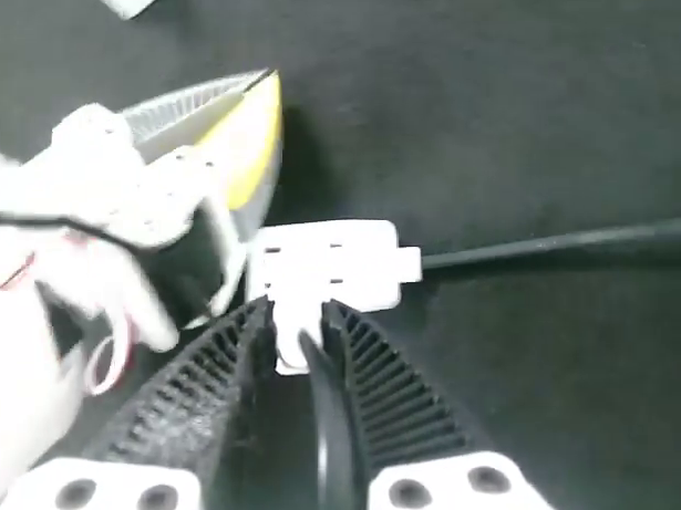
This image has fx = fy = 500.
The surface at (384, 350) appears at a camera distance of 11.1 centimetres.
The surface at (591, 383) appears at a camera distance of 15.0 centimetres.
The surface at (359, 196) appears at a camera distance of 18.1 centimetres.
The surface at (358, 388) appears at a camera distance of 9.9 centimetres.
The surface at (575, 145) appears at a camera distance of 16.3 centimetres.
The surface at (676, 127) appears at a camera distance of 15.5 centimetres.
